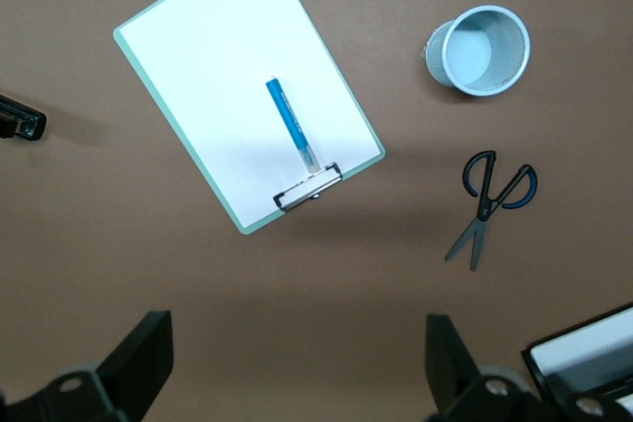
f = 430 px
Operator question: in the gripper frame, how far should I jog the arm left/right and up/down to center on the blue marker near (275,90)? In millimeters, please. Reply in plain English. The sideways and vertical offset from the gripper's axis to the blue marker near (275,90) is 54mm to the left and 111mm up.
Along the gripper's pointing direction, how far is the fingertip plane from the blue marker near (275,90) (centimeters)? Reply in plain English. The blue marker near (275,90) lies ahead of the gripper tips, along the gripper axis, by 38.5cm.
